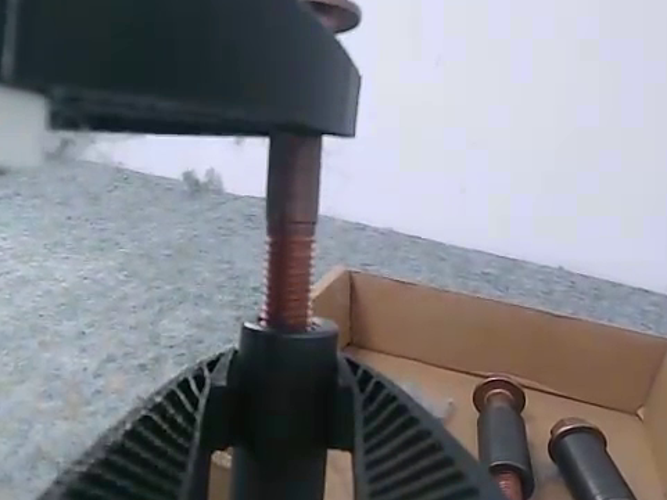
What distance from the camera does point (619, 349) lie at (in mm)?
283

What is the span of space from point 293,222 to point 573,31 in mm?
335

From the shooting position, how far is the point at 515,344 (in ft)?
0.99

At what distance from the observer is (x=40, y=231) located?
0.45 m

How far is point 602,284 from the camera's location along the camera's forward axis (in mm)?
420

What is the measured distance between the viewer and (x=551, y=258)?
438mm

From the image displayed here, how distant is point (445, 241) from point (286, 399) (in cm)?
36.9

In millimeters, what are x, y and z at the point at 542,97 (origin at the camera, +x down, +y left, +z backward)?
(-97, -133, -404)

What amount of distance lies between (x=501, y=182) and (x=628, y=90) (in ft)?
0.31

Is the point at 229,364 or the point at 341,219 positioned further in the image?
the point at 341,219

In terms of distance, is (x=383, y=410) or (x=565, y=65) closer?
(x=383, y=410)

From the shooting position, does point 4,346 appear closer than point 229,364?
No

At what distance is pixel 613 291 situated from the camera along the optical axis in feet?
1.35

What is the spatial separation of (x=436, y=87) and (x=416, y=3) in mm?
57

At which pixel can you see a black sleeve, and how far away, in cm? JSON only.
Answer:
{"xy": [282, 412], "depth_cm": 11.3}

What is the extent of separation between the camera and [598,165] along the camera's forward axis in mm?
404

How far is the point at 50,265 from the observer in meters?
0.40

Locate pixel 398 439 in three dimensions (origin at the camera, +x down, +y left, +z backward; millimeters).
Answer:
(30, -10, -99)
